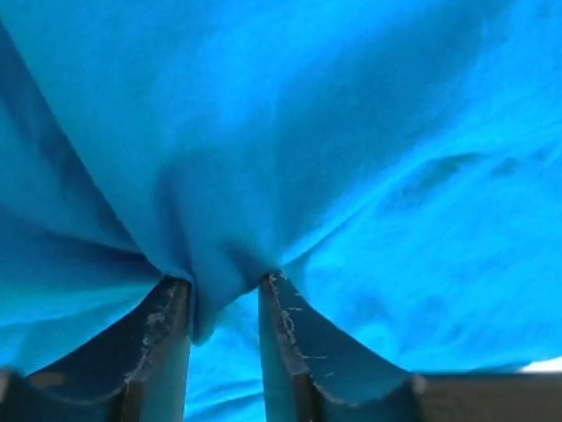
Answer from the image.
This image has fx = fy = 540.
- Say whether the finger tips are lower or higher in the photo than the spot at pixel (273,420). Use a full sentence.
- In the photo, the finger tips appear higher than the spot at pixel (273,420).
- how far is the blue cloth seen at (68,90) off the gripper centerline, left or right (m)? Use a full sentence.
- The side-to-side move that centers the gripper on the blue cloth seen at (68,90) is 0.030 m to the left.
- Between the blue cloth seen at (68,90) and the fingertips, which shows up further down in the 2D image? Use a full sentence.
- In the 2D image, the fingertips appear further down.
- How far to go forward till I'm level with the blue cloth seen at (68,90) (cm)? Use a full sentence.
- Along where the gripper points, the separation between its tips and the blue cloth seen at (68,90) is 0.9 cm.
